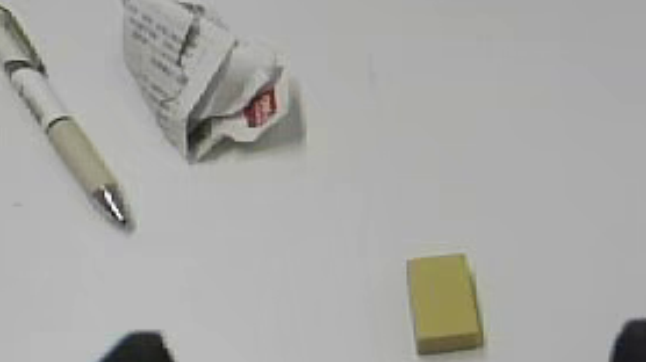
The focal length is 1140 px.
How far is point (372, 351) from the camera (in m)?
0.38
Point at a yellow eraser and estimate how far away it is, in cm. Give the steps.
Pixel: (440, 284)
Edges: (438, 255), (450, 350)
Span in the image = sqrt((450 - 438)^2 + (350 - 255)^2) = 96 px
Physical span ≈ 3.3 cm
Depth = focal length * physical span / span in the image = 1140 * 3.3 / 96 = 39.2 cm
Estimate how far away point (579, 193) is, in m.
0.42
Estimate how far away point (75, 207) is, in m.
0.42
